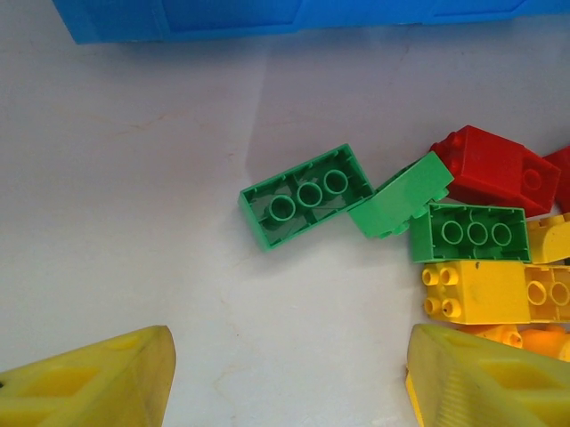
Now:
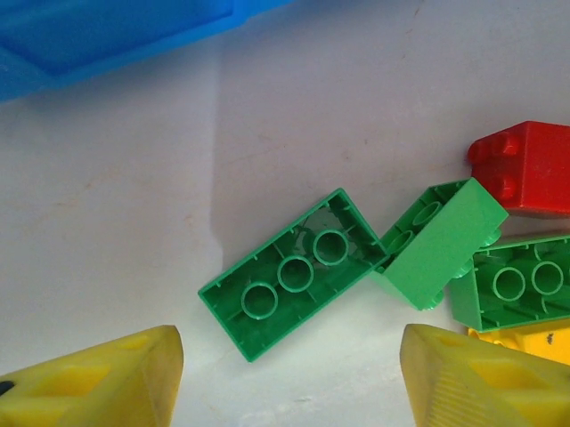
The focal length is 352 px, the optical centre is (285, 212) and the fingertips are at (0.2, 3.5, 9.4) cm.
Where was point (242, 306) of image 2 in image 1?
[269, 209]
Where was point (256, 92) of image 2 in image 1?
[291, 82]
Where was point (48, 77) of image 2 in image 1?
[168, 31]
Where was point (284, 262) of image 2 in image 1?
[302, 185]
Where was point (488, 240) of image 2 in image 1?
[439, 194]
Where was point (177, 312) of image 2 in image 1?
[212, 221]
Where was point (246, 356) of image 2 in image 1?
[267, 243]
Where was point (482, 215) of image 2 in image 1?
[436, 176]
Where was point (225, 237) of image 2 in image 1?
[254, 173]
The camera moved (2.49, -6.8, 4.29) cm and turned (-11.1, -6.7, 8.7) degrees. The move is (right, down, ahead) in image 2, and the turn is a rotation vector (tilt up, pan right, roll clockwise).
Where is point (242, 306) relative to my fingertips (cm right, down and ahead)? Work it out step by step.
Same point in image 1: (269, 209)
Lens distortion: small
Corrected for the turn = (269, 209) rotated by (11.1, 6.7, -8.7) degrees = (305, 139)
Shift in y = 139 − 306 = -167 px
Pixels from centre = 139 − 212 = -73 px
Depth = (focal length × move down − pixels from centre × move ahead) / shift = (352 × (-6.8) − (-73) × 4.29) / (-167) = (-2393.6 − (-313.17)) / (-167) = -2080.43 / (-167) = 12.5 cm
Right of the camera = (x − centre x) × depth / focal length = (242 − 285) × 12.5 / 352 = -1.5 cm
Down from the camera = (y − centre y) × depth / focal length = (306 − 212) × 12.5 / 352 = 3.3 cm
Offset = (right, down, depth) − fingertips = (-1.5, 3.3, 12.5) − (0.2, 3.5, 9.4) = (-1.7, -0.2, 3.1) cm
Between the fingers? no
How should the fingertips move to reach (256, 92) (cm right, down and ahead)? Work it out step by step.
Same point in image 1: (291, 82)
Lens distortion: small
Corrected for the turn = (291, 82) rotated by (11.1, 6.7, -8.7) degrees = (308, -6)
Shift in y = -6 − 92 = -98 px
Pixels from centre = -6 − 212 = -218 px
Depth = (focal length × move down − pixels from centre × move ahead) / shift = (352 × (-6.8) − (-218) × 4.29) / (-98) = (-2393.6 − (-935.22)) / (-98) = -1458.38 / (-98) = 14.9 cm
Right of the camera = (x − centre x) × depth / focal length = (256 − 285) × 14.9 / 352 = -1.2 cm
Down from the camera = (y − centre y) × depth / focal length = (92 − 212) × 14.9 / 352 = -5.1 cm
Offset = (right, down, depth) − fingertips = (-1.2, -5.1, 14.9) − (0.2, 3.5, 9.4) = (-1.4, -8.6, 5.5) cm
Between the fingers? no
